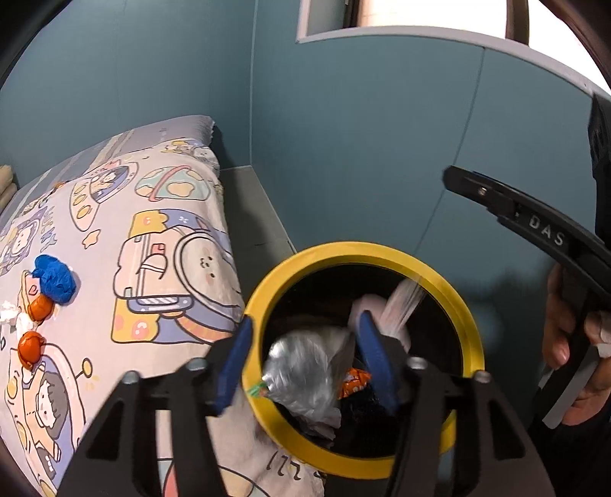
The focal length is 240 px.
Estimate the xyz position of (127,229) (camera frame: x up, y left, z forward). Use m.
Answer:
(0.051, 0.301, 0.310)

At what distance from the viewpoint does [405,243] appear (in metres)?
0.418

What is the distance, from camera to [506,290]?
9.05 inches

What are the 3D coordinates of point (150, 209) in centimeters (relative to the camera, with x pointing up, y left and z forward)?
(9.0, 28.1, 34.9)

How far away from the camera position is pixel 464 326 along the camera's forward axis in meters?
0.228

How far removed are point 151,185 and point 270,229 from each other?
2.496ft

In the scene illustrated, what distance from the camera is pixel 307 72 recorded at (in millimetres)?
566

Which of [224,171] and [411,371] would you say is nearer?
[411,371]

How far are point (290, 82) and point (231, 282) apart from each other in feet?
2.589

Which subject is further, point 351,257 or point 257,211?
point 257,211

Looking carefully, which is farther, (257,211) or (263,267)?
(257,211)

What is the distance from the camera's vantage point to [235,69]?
1086 millimetres

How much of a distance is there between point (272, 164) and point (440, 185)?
0.974 metres

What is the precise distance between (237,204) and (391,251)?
115.0 centimetres

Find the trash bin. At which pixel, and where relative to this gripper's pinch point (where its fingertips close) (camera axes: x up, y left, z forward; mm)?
[439,290], offset (-5, -173, 137)

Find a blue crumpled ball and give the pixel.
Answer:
[55,281]

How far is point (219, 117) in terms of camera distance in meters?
1.292

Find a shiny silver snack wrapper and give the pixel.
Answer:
[305, 373]

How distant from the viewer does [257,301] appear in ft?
0.747

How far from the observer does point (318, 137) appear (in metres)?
0.631
